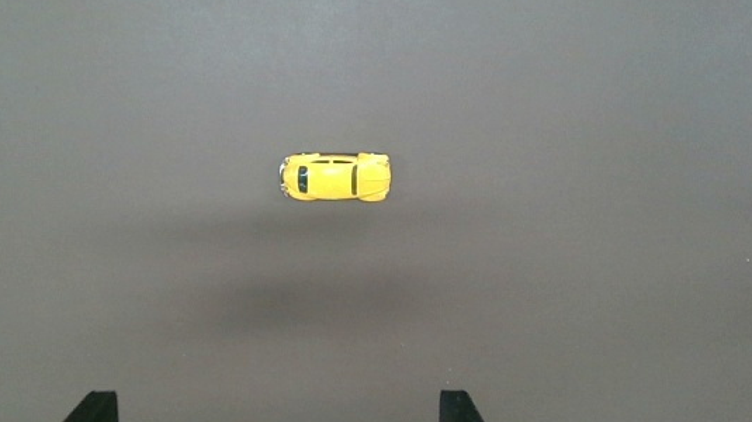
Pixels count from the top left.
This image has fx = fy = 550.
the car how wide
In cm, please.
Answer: 4.5 cm
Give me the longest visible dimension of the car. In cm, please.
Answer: 10.9 cm
